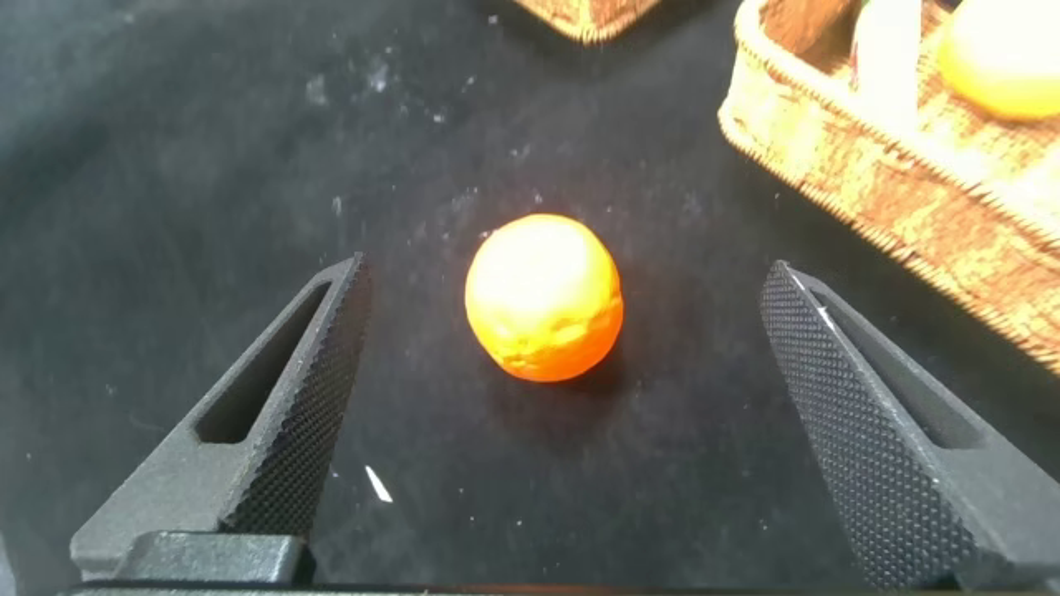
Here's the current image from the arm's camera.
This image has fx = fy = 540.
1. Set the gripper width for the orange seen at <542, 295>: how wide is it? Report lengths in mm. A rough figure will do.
67 mm.
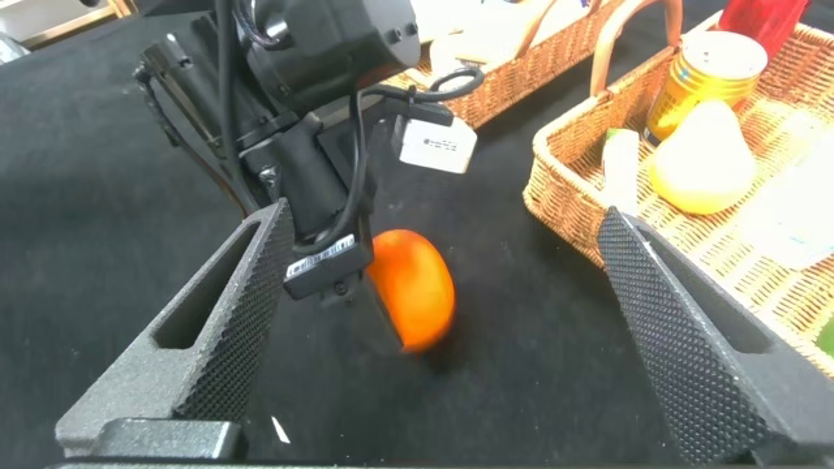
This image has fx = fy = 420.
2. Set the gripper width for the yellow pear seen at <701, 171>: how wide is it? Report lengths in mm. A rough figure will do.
72 mm.
